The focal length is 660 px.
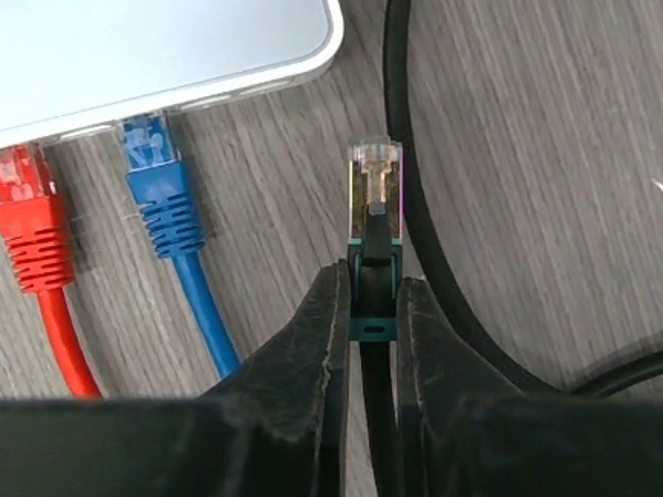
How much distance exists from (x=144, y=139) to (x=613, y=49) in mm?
126

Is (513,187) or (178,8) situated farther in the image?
(513,187)

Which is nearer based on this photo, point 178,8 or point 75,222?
point 178,8

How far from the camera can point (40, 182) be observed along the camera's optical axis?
158 mm

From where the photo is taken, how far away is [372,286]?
0.132 m

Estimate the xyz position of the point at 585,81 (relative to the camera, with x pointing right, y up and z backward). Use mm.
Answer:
(71, 46, -176)

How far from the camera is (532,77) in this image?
0.175 m

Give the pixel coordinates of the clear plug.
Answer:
(375, 184)

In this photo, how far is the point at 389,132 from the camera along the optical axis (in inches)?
6.53

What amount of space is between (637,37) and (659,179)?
0.041 metres

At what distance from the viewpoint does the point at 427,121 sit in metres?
0.175

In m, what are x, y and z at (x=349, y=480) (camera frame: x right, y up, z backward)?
(0.002, -0.026, -0.074)

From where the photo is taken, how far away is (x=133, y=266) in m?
0.175

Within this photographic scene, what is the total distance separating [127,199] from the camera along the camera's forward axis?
173 millimetres

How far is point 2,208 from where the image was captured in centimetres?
15.7

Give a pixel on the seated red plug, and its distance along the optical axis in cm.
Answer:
(26,199), 15.7 cm

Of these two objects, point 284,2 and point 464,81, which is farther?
point 464,81

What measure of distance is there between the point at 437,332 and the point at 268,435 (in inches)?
2.58

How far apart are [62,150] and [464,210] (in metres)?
0.105
